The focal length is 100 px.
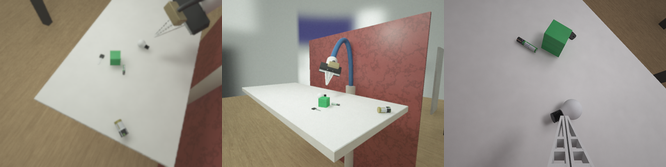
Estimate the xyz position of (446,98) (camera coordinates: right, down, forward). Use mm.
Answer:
(-160, 22, 151)

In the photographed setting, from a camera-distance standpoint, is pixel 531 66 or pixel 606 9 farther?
pixel 606 9

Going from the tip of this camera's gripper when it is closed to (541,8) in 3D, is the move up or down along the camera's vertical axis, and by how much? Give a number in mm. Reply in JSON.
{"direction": "up", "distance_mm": 226}

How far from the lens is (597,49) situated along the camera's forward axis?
0.871 ft

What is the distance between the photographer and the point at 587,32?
0.909ft

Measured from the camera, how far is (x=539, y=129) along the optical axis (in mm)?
170

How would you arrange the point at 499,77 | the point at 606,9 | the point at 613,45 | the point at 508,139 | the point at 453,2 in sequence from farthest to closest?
1. the point at 606,9
2. the point at 613,45
3. the point at 453,2
4. the point at 499,77
5. the point at 508,139

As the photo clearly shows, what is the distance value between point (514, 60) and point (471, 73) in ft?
0.24

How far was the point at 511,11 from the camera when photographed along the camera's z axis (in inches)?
9.17

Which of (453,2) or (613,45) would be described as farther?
(613,45)

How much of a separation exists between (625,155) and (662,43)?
263.3cm

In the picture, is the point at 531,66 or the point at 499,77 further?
the point at 531,66

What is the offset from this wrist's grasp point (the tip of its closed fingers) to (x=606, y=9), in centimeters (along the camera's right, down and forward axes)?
(87.6, -129.4, 164.9)

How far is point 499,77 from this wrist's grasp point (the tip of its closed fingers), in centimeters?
13.9

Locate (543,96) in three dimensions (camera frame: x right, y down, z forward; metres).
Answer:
(-0.021, 0.025, 0.189)

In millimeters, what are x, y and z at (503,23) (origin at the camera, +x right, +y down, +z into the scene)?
(-109, -126, 217)

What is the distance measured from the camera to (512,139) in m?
0.16

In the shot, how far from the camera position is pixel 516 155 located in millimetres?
151

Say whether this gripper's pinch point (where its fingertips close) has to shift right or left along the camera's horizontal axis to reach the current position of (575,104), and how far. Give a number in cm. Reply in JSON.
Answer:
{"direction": "right", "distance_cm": 2.4}

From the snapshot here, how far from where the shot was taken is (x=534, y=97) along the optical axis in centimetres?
18.5

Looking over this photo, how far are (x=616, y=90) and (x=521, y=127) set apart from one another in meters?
0.22

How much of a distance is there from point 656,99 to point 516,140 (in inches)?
13.36

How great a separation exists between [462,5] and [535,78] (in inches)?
8.18

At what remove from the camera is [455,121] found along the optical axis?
14.5 centimetres

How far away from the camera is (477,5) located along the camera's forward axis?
21.4 centimetres

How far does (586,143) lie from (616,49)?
0.830 ft

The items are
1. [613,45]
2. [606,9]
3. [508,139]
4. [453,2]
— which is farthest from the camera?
[606,9]
